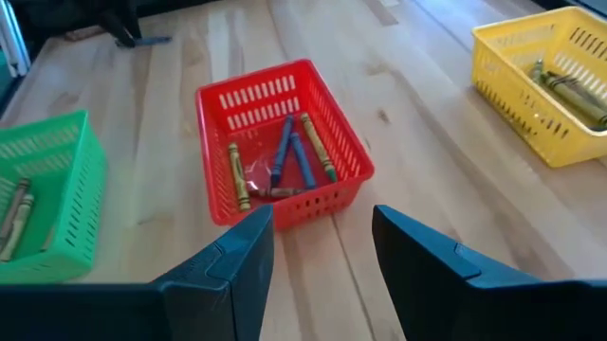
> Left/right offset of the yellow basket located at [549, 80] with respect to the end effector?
Right 23.6 centimeters
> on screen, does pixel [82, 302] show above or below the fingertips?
Below
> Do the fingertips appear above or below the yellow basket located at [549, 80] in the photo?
Below
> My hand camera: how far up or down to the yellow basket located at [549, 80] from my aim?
Up 3.2 centimeters
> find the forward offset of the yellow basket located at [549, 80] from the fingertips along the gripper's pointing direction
22.1 centimeters
